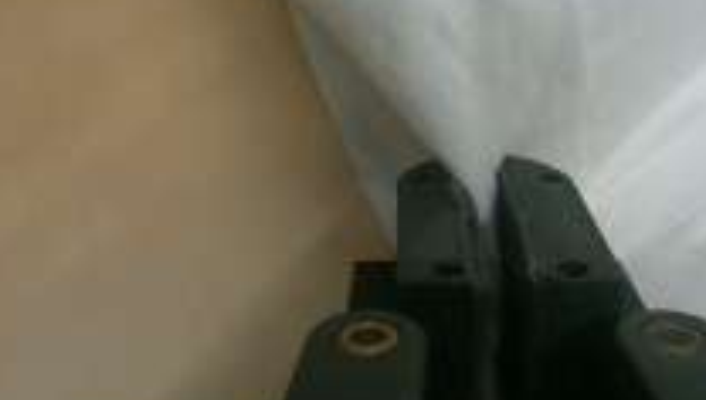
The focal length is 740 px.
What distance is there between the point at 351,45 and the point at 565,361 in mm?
64

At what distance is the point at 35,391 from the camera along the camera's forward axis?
110 mm

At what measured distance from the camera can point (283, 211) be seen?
0.124 m

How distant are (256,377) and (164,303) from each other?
0.060 ft

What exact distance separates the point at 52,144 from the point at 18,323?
0.030 metres

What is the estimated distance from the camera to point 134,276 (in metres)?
0.117

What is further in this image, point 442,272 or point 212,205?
point 212,205

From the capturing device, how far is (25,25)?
0.136 m

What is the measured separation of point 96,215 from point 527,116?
0.233 ft

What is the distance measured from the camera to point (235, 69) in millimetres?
134

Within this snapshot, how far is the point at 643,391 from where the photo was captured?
0.064 metres

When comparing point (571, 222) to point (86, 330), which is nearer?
point (571, 222)

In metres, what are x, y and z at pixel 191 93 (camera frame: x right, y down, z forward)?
(-0.028, -0.019, 0.131)

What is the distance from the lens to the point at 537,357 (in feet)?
0.251

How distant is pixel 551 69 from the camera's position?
0.124m

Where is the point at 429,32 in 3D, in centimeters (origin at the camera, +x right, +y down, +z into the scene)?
(1.2, -2.7, 11.7)

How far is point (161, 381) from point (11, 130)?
51 millimetres

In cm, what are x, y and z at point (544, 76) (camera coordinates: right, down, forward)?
(3.3, -2.1, 12.2)

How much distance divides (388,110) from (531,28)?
0.031 metres

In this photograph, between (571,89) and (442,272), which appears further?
(571,89)

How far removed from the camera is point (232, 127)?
0.423 ft
